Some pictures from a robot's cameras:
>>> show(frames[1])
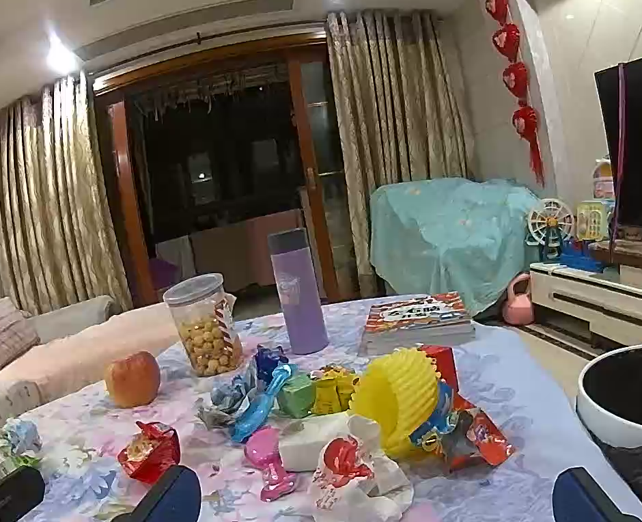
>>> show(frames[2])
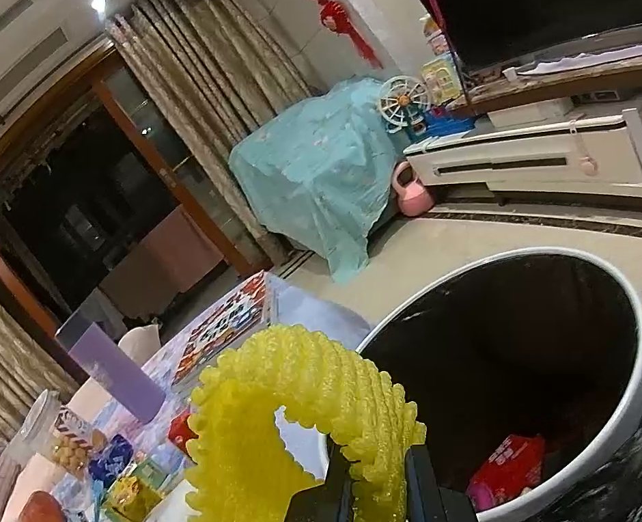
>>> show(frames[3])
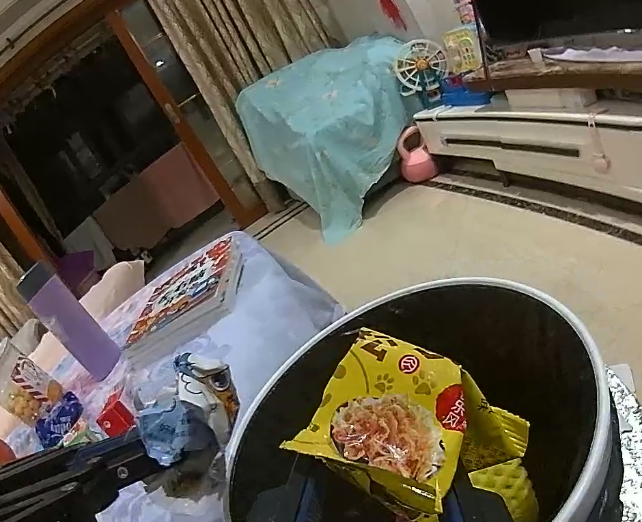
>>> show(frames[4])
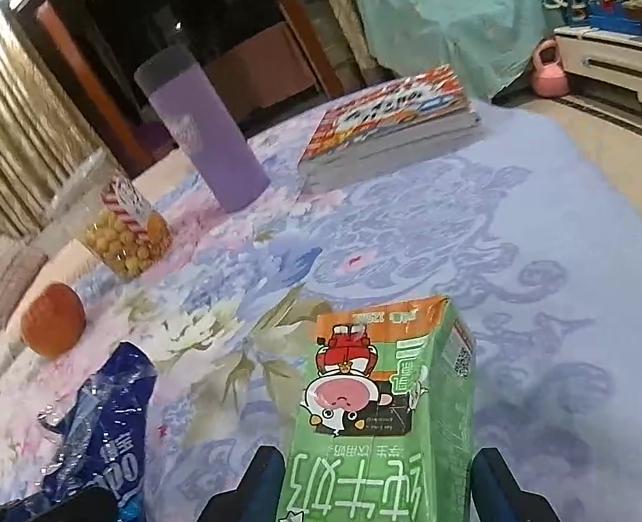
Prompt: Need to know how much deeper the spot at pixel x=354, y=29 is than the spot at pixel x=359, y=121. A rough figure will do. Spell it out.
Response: one hundred eighty-eight centimetres

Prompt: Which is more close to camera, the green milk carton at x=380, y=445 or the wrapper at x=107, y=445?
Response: the green milk carton

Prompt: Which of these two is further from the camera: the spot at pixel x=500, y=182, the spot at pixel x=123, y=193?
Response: the spot at pixel x=123, y=193

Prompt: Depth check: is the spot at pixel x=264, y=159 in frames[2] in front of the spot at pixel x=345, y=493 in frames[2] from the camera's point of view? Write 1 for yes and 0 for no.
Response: 0

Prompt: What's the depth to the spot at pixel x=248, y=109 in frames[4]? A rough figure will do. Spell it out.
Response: three hundred sixty-nine centimetres

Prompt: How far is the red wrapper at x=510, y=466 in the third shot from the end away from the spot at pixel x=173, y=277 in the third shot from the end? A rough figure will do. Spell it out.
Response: three hundred ninety-six centimetres

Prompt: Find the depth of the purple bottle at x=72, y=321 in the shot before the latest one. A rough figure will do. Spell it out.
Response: fifty-three centimetres

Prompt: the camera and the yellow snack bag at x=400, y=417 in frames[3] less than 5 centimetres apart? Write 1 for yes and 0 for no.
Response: 0

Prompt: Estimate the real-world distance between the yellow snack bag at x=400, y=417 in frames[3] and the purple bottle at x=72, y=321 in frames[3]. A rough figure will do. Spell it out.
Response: fifty-eight centimetres

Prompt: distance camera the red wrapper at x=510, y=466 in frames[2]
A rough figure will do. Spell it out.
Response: twenty-nine centimetres

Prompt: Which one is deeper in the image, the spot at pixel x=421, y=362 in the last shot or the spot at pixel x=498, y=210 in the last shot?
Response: the spot at pixel x=498, y=210 in the last shot

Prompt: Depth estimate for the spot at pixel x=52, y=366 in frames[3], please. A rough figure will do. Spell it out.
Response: one hundred fifty-four centimetres

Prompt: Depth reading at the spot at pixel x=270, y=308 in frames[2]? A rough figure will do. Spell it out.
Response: fifty-five centimetres

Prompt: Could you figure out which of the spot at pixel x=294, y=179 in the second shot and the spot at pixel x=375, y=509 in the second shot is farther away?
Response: the spot at pixel x=294, y=179 in the second shot

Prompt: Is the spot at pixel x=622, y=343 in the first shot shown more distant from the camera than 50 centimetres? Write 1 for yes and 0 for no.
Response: 1

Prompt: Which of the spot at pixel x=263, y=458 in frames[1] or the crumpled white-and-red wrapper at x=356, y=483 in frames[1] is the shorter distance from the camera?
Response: the crumpled white-and-red wrapper at x=356, y=483 in frames[1]

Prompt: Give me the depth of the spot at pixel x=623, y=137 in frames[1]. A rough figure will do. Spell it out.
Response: one hundred thirty centimetres

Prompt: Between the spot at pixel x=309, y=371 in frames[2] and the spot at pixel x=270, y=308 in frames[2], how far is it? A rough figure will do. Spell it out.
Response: forty-four centimetres

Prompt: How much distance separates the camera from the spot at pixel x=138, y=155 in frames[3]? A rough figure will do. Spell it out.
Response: three hundred forty-six centimetres

